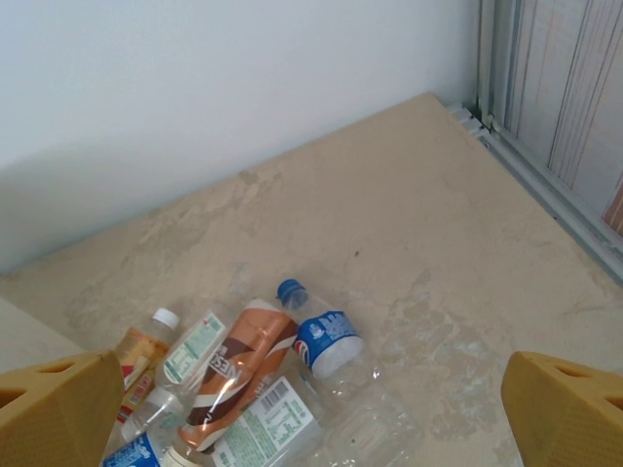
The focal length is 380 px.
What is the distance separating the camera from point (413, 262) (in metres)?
0.449

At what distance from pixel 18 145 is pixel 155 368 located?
38.5 centimetres

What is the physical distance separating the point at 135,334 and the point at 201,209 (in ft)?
0.799

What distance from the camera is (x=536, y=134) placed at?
1.707 ft

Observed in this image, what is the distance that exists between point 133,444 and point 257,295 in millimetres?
203

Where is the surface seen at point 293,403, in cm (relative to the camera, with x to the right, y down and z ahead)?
(-1.4, 15.7, 34.9)

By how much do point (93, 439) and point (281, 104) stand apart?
1.847ft

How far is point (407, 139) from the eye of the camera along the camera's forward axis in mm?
578

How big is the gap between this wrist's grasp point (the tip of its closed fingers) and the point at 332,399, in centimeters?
28.0

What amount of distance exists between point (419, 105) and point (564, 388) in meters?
0.606

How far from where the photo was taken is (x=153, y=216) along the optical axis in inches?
25.70

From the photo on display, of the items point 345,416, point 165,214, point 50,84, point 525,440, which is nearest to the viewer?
point 525,440

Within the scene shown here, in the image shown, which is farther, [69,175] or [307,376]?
[69,175]

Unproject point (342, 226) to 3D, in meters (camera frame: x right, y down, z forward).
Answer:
(0.044, -0.007, 0.514)

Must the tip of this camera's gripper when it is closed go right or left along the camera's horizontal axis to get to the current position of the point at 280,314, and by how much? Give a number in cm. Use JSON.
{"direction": "left", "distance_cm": 2.7}

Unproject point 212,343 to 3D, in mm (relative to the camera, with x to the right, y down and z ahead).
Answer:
(-98, 114, 387)

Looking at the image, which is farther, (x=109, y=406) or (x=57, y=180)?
(x=57, y=180)

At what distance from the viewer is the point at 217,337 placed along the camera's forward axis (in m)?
0.389

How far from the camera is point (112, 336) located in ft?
1.702

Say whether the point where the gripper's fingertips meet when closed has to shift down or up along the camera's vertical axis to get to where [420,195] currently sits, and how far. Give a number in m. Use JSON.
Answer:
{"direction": "up", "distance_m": 0.081}

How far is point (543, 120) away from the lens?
495 millimetres

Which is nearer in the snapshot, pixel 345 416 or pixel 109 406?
pixel 109 406

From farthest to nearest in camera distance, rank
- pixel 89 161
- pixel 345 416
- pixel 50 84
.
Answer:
pixel 89 161 > pixel 50 84 > pixel 345 416

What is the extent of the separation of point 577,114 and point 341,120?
0.330 meters

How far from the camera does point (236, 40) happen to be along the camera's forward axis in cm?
50.9

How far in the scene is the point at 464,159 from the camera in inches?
20.48

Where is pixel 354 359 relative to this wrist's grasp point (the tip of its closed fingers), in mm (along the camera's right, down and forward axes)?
(42, 87, 267)
